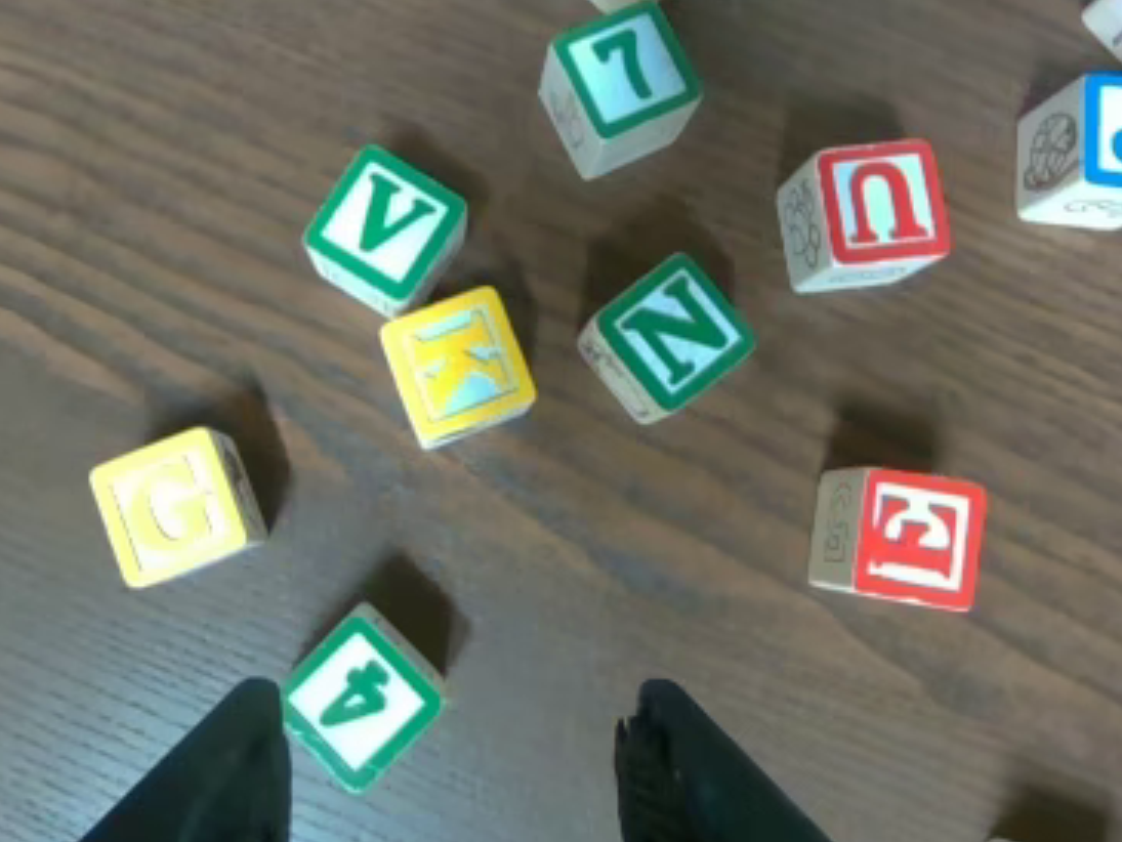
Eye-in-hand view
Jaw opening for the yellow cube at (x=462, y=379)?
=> 3.0 cm.
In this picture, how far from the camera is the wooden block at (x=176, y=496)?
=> 23.3 cm.
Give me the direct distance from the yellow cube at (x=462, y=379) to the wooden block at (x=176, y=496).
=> 7.2 cm.
